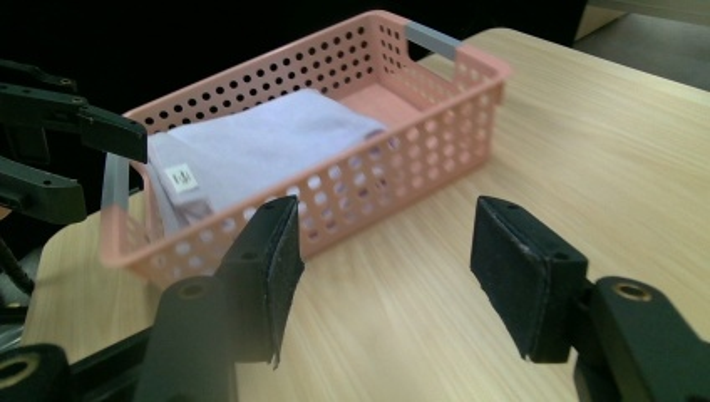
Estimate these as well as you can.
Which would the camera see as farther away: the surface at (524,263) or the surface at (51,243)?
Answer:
The surface at (51,243).
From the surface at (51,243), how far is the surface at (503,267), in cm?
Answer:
45.5 centimeters.
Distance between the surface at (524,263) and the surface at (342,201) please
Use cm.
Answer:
19.5 centimeters.
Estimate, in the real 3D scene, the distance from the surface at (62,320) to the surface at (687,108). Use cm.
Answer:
55.0 centimeters.
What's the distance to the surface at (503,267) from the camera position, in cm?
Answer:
8.5 centimeters.
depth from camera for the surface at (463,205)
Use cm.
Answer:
28.7 centimeters.
